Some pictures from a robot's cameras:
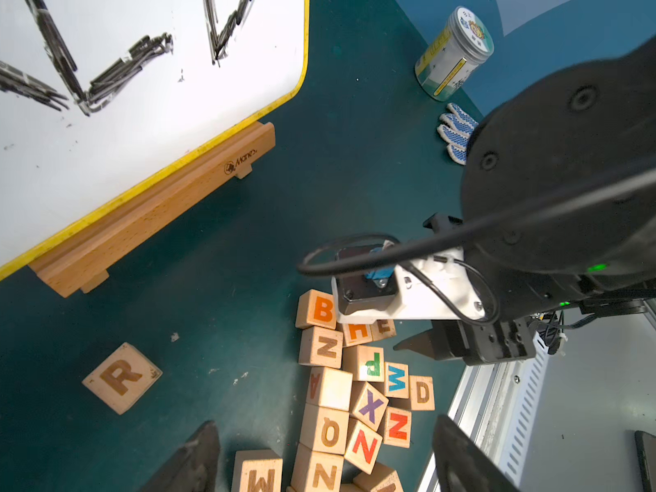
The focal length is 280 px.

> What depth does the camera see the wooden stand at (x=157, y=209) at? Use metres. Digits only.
0.182
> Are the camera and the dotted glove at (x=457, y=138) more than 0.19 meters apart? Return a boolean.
true
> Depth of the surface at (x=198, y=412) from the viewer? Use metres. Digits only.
0.200
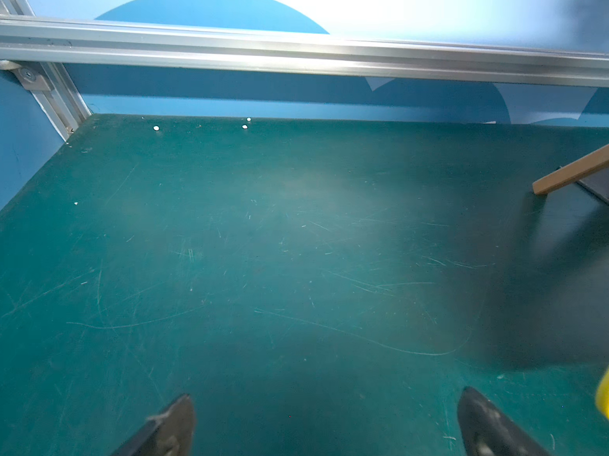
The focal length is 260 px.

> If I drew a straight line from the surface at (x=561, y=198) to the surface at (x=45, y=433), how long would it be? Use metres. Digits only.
0.453
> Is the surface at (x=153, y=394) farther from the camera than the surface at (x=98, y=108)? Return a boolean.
false
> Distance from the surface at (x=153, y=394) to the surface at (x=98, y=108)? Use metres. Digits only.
0.359
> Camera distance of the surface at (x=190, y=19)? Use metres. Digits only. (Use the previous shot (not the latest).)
0.159
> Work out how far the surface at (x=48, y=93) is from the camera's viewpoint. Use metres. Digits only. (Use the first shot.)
0.126
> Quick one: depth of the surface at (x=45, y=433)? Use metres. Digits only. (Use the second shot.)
0.142
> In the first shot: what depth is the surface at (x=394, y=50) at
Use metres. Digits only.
0.461
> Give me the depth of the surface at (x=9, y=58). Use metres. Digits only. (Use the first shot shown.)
0.112
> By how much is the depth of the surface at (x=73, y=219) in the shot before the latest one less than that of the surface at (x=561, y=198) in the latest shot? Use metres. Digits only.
0.113
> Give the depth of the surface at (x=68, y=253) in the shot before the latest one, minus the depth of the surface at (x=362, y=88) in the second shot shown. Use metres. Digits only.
-0.199
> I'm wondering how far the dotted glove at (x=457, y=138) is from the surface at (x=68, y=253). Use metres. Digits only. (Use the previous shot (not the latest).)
0.503
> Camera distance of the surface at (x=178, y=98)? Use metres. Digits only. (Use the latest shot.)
0.357
